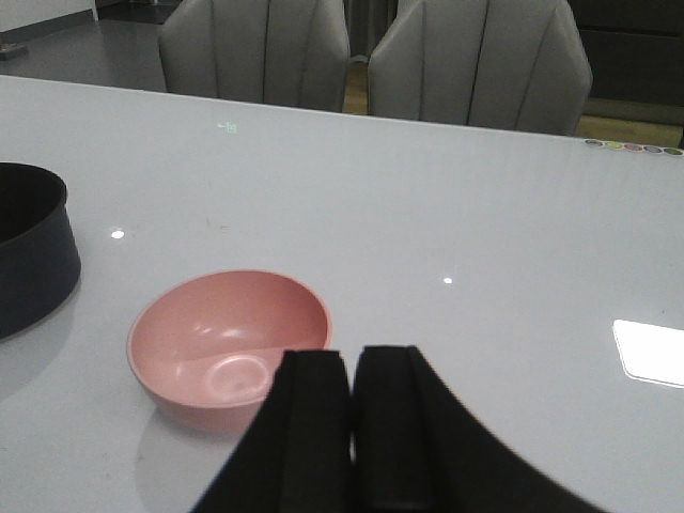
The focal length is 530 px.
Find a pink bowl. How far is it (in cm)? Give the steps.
Position in the image: (207, 344)
Endpoints: (158, 405), (286, 277)
Span in pixels = √((286 − 158)² + (405 − 277)²) = 181 px
True span ≈ 13.2 cm
Distance from the camera = focal length × true span ÷ span in pixels = 530 × 13.2 ÷ 181 = 38.7 cm
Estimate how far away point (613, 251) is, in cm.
55.7
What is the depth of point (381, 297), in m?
0.48
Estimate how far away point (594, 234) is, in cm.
58.5
